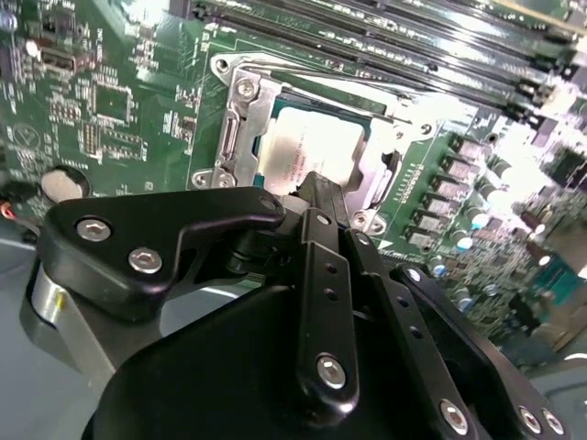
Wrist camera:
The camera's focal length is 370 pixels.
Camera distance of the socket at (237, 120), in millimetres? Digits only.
161
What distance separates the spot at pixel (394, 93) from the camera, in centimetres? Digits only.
15.6
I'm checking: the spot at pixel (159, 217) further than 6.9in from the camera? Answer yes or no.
No.
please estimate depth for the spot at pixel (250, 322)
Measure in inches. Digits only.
2.9
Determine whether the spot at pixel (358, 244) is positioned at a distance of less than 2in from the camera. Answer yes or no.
No.
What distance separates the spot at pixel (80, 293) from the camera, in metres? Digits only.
0.069
